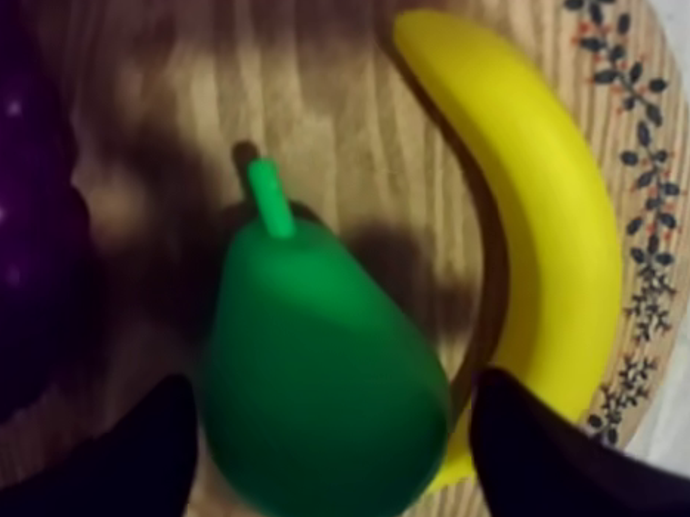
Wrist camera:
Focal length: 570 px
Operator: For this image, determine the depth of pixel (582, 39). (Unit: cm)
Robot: 16.5 centimeters
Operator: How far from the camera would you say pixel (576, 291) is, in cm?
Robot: 15.2 centimeters
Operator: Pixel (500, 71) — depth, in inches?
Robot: 5.4 inches
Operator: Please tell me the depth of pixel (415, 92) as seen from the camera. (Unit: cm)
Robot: 16.7 centimeters
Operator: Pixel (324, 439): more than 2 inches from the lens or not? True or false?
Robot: true
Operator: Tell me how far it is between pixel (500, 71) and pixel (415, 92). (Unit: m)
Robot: 0.035 meters
